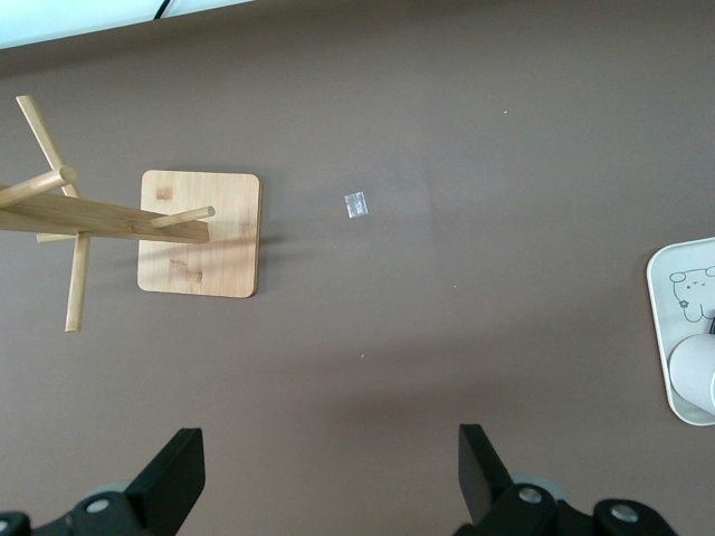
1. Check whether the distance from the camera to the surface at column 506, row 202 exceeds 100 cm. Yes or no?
No
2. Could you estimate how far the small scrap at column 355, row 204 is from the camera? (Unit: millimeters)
Somewhere near 549 mm.
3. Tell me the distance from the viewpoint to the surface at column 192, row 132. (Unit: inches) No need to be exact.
Its depth is about 22 in.
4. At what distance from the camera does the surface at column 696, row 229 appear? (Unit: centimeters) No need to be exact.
51 cm from the camera.
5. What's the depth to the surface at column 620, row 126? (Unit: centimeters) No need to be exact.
The camera is 52 cm from the surface at column 620, row 126.
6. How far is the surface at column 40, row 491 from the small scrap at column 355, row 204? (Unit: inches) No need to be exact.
23 in or so.
